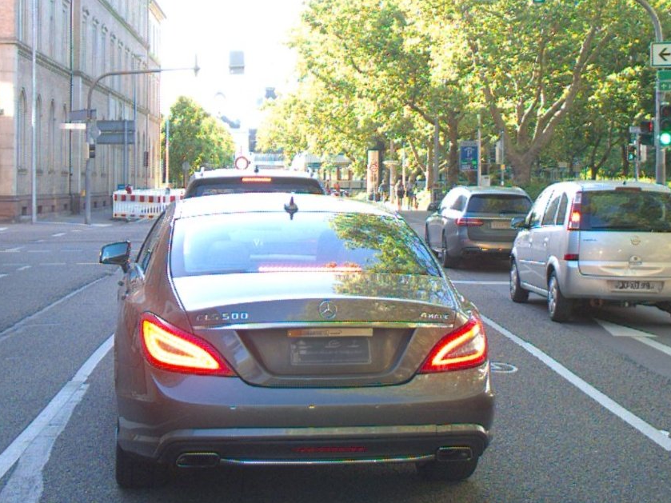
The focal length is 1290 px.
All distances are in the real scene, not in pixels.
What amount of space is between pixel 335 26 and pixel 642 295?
5801 centimetres

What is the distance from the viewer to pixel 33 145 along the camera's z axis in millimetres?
47329

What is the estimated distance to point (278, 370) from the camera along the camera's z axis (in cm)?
567

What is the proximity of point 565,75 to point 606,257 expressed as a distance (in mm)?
47704

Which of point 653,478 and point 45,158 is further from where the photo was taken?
point 45,158

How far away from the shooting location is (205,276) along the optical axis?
564 centimetres

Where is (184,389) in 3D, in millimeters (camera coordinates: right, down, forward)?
(-668, 583, 5737)

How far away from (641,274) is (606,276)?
0.37m

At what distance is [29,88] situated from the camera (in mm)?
46252

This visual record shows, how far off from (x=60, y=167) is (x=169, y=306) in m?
48.8

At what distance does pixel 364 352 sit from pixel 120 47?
222 feet

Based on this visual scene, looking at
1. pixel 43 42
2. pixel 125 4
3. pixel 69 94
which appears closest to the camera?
pixel 43 42

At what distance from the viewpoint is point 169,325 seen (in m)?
5.75

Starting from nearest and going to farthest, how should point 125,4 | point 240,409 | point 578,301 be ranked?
point 240,409 < point 578,301 < point 125,4

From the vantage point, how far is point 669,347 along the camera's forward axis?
501 inches

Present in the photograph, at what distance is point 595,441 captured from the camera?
790cm

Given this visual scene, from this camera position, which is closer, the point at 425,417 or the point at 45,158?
the point at 425,417

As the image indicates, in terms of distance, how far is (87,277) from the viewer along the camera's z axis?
69.5 ft

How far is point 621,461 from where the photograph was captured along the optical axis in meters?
7.33

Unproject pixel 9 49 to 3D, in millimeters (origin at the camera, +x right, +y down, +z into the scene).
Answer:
(-11133, -6579, 43525)

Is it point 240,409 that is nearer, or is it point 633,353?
point 240,409

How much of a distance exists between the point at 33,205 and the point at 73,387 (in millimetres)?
38363

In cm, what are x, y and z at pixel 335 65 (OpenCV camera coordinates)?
(2, -991, 7156)
